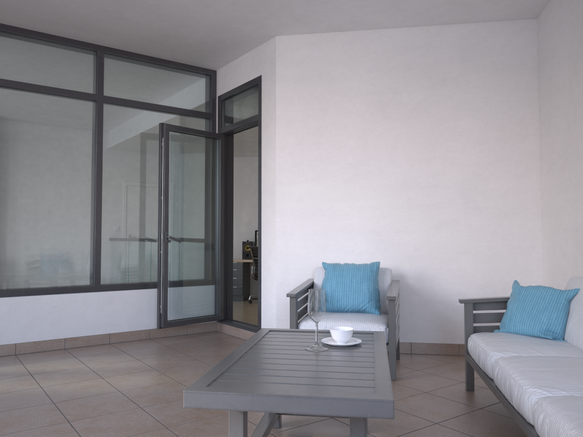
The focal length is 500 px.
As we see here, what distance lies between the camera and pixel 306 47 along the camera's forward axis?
467 centimetres

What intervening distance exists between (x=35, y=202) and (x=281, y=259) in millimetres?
2289

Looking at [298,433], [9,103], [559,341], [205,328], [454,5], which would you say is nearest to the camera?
[298,433]

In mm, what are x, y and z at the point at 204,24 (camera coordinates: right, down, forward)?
(-768, -1716, 4469)

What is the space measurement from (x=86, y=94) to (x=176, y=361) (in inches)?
105

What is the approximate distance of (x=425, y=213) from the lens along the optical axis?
4.43 m

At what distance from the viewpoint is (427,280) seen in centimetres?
441

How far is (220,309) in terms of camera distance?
17.7ft

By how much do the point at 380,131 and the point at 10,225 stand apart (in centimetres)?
338

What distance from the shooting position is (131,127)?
16.8ft

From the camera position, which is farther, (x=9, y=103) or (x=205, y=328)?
(x=205, y=328)

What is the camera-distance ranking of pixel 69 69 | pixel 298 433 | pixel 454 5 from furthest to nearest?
pixel 69 69, pixel 454 5, pixel 298 433

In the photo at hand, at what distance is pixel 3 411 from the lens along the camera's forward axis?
293 centimetres

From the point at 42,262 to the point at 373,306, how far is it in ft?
9.79

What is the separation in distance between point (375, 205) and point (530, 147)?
1.40 metres

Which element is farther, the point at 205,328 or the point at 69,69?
the point at 205,328

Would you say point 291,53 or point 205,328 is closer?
point 291,53

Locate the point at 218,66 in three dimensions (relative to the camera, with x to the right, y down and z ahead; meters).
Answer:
(-0.80, -1.67, 5.53)

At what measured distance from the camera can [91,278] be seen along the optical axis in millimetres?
4832

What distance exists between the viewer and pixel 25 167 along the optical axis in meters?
4.53

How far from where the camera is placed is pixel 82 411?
9.62 feet

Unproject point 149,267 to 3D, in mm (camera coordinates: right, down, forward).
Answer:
(-1454, 498, 5167)

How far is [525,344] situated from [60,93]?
4.36 meters
